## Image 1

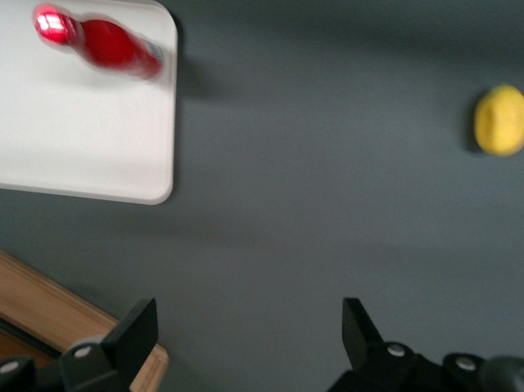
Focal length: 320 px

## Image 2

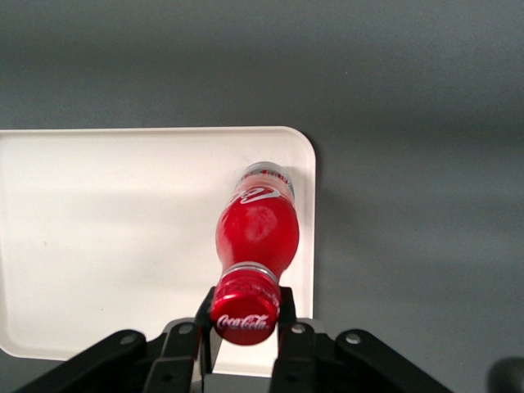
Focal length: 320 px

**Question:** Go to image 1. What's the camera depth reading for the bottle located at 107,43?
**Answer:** around 0.300 m

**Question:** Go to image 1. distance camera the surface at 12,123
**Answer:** around 0.441 m

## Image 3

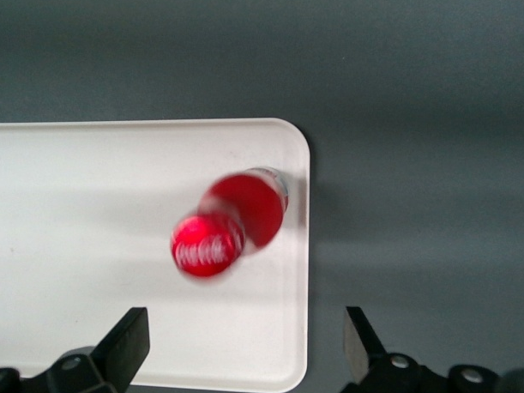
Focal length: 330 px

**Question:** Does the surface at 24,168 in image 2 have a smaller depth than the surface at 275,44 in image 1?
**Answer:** yep

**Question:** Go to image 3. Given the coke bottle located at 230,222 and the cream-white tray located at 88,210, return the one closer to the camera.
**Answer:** the coke bottle

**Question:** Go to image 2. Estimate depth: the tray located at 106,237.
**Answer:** around 0.348 m

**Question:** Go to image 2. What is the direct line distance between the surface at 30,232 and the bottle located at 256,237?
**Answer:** around 0.336 m

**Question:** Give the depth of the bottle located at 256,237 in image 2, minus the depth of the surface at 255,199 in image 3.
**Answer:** -0.027 m

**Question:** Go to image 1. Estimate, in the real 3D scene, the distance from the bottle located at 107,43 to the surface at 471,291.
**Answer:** around 0.612 m

